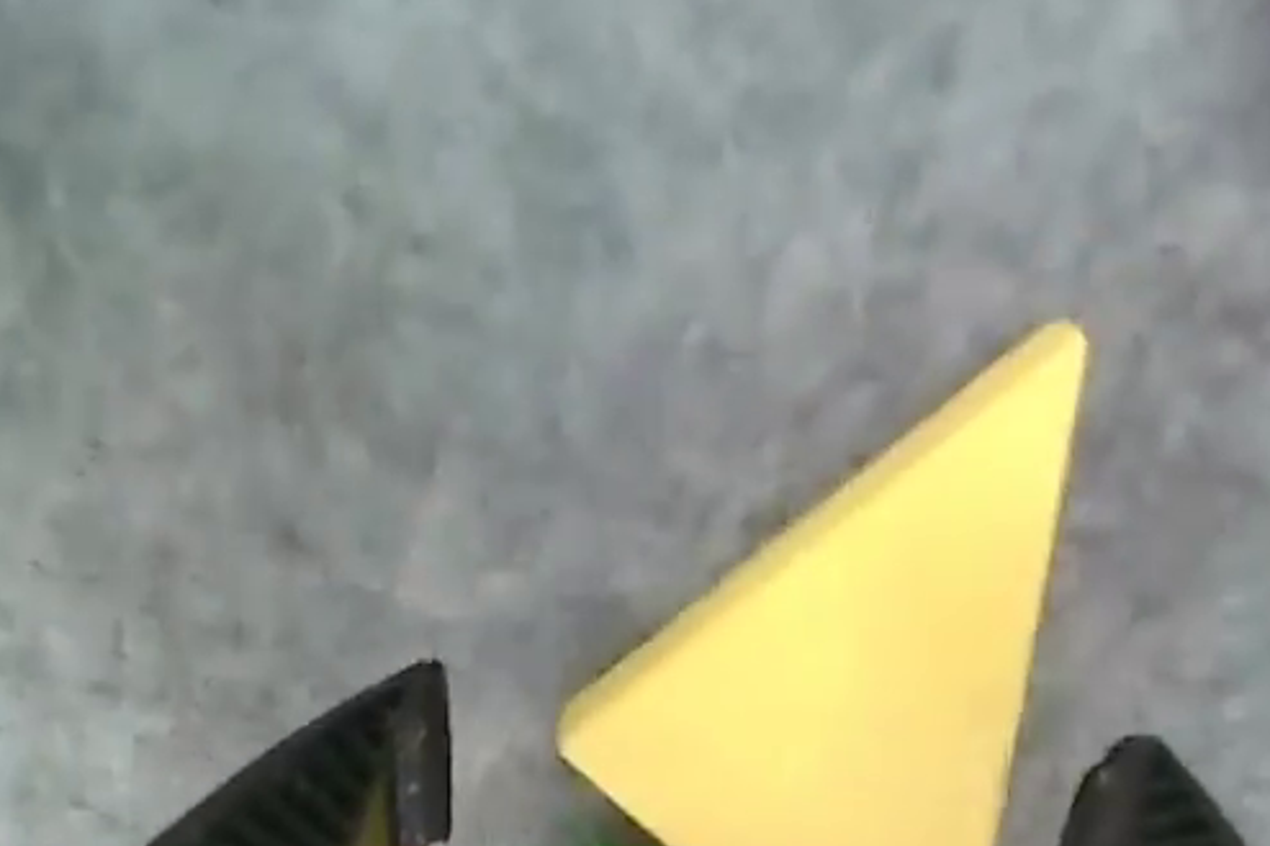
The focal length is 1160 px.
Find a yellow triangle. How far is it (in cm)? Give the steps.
Pixel: (813, 736)
Edge pixels: (660, 635), (1021, 705)
Apparent size = √((1021 − 660)² + (705 − 635)²) = 368 px
Physical size ≈ 4.0 cm
Depth = focal length × physical size ÷ apparent size = 1160 × 4.0 ÷ 368 = 12.6 cm
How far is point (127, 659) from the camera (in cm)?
14.3
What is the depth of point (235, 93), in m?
0.113
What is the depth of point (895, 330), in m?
0.119
